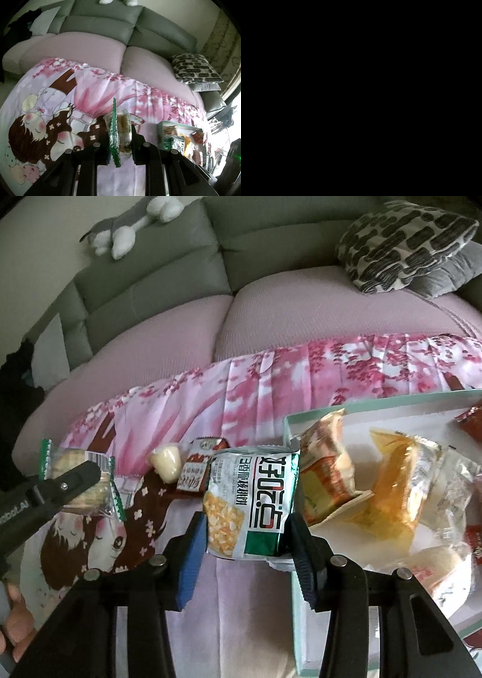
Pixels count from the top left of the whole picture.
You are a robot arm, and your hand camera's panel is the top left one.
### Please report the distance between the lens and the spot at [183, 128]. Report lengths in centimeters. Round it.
30 centimeters

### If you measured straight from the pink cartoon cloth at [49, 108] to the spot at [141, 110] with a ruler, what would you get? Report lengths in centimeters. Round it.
27 centimeters

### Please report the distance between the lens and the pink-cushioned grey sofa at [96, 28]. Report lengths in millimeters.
627 millimeters

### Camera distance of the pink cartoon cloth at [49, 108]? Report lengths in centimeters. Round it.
19 centimeters

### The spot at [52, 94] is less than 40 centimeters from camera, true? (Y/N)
Y

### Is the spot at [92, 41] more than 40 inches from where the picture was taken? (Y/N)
N

